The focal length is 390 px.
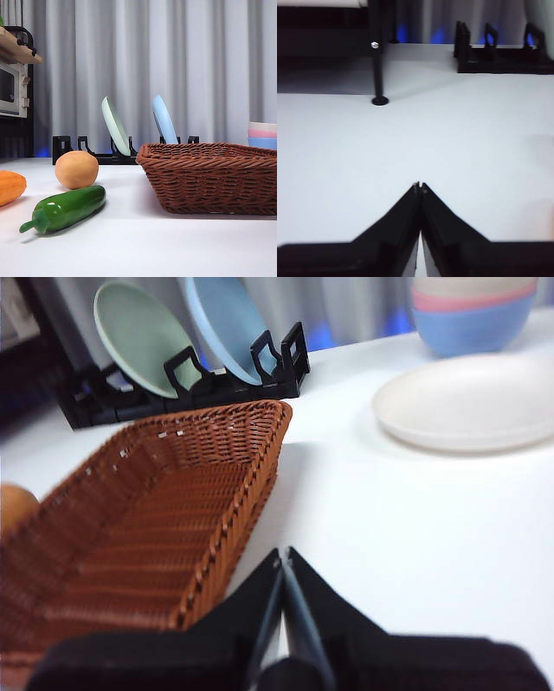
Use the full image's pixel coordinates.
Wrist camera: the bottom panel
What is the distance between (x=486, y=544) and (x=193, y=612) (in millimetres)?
195

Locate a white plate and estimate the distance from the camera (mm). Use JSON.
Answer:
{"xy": [471, 398], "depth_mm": 435}

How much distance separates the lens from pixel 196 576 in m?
0.220

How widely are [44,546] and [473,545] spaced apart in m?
0.326

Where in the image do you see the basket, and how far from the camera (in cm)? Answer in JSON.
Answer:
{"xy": [148, 527], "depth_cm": 36.9}

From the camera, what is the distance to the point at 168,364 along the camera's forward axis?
2.017 feet

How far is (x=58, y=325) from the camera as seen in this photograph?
85.0cm

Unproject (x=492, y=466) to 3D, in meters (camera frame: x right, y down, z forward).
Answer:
(0.178, -0.014, 0.335)

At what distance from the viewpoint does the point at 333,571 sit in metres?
0.276

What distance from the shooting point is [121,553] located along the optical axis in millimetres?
343

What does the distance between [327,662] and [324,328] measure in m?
0.780

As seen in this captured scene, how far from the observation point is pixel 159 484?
1.432 ft

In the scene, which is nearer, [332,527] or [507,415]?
[332,527]

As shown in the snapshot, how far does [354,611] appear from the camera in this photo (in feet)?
0.291

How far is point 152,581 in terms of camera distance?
30.5cm

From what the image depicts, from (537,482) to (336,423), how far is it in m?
0.232

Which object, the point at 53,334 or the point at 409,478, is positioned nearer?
the point at 409,478

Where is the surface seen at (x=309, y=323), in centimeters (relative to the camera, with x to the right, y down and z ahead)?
(5.0, -31.4, 76.7)

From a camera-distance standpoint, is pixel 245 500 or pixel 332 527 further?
pixel 332 527
